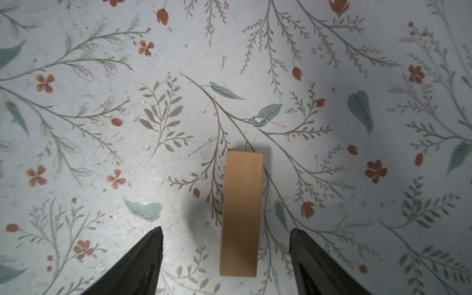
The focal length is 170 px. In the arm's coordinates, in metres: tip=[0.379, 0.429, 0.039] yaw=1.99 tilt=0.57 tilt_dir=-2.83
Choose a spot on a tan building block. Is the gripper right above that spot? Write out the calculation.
Tan building block: at (241, 212)
Going straight down, the gripper lands at: (228, 232)
Error right in the picture ~ 0.008 m
Error up in the picture ~ 0.012 m
Picture right, in the arm's axes = (cos(yaw), sin(yaw)) = (cos(1.99), sin(1.99)) = (-0.407, 0.913)
Picture up, in the arm's axes = (-sin(yaw), cos(yaw)) = (-0.913, -0.407)
Move = error right * picture right + error up * picture up = 0.008 * (-0.407, 0.913) + 0.012 * (-0.913, -0.407) = (-0.014, 0.002) m
Target = tip + move = (0.379, 0.429) + (-0.014, 0.002) = (0.365, 0.431) m
Distance to move = sqrt((-0.014)**2 + 0.002**2) = 0.014 m
Lined up (within 0.02 m)? 0.014 < 0.02, so yes
